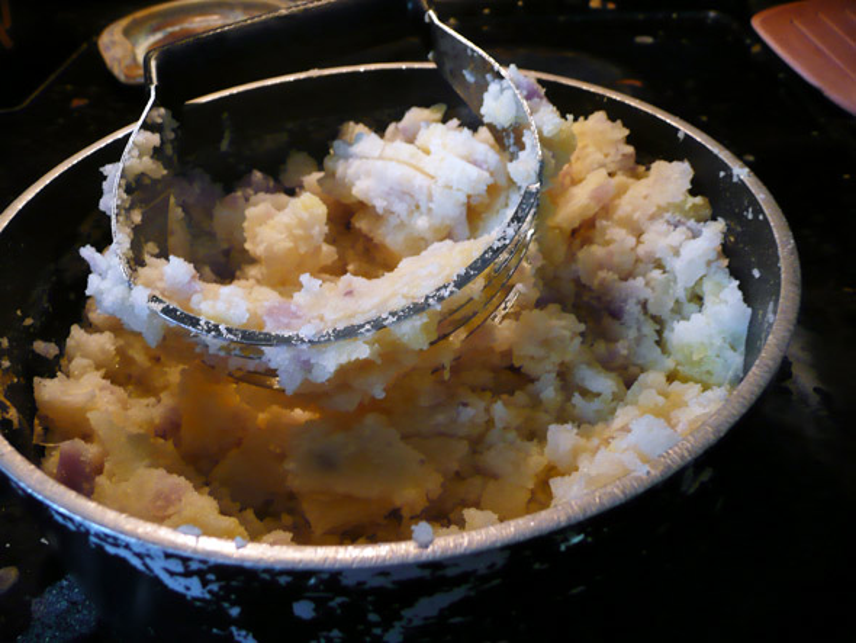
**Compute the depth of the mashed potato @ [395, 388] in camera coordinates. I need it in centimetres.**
approximately 27.0 centimeters

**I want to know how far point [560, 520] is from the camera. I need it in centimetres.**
approximately 20.9 centimeters

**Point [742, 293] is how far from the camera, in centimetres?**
approximately 28.0 centimeters

